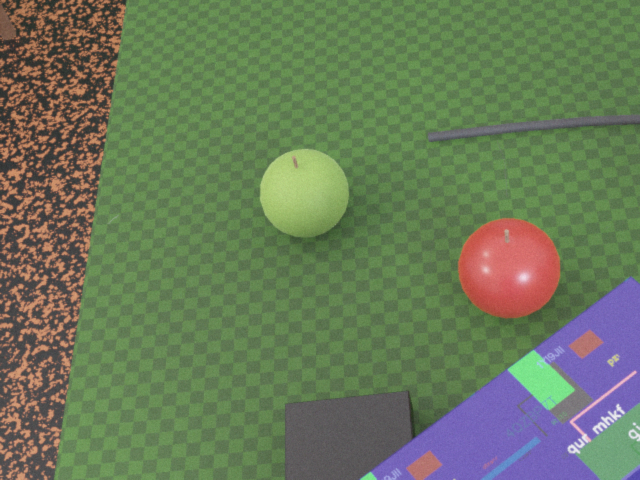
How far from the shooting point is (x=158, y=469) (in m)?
0.664

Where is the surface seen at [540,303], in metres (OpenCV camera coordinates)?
(0.133, 0.038, 0.656)

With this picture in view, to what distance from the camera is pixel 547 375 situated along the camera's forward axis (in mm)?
410

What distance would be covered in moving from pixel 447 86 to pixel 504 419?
0.447 meters

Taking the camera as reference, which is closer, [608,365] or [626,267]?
[608,365]

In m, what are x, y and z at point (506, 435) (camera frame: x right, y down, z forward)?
(0.068, 0.072, 0.399)

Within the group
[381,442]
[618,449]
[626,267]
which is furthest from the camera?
[626,267]

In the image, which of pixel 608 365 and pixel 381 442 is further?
pixel 381 442

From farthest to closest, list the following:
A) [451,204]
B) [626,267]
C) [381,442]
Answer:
1. [451,204]
2. [626,267]
3. [381,442]

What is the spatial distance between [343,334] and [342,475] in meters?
0.111

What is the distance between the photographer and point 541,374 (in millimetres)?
411

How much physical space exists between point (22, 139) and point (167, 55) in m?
1.114

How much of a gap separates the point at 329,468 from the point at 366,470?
21mm

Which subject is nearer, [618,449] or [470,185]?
[618,449]

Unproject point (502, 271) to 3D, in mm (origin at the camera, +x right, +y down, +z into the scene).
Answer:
(108, 19, 643)

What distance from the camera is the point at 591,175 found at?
2.423ft

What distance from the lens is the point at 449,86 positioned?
81.0cm

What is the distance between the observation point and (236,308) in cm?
72.5

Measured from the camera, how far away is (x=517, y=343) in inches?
26.47

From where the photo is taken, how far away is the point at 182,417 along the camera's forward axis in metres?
0.683

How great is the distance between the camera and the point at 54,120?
1.938 m

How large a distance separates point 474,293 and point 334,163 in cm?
13.6

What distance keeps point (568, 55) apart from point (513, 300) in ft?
0.805
